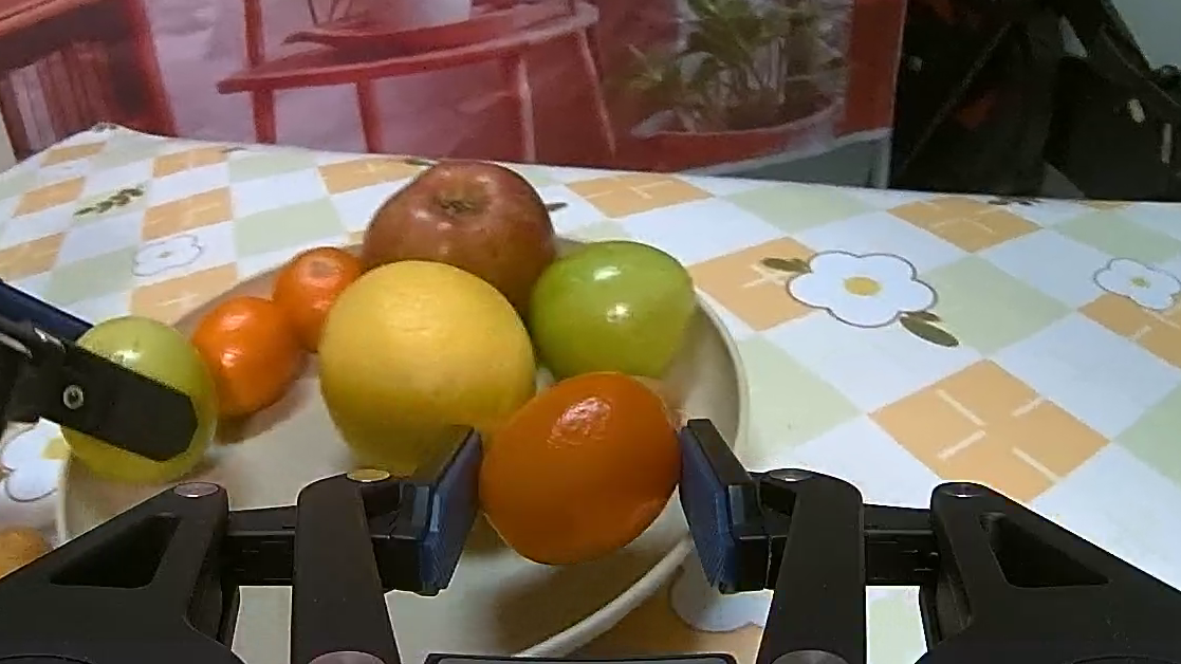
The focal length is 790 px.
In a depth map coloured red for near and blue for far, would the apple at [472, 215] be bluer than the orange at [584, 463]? yes
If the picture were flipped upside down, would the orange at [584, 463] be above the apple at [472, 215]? yes
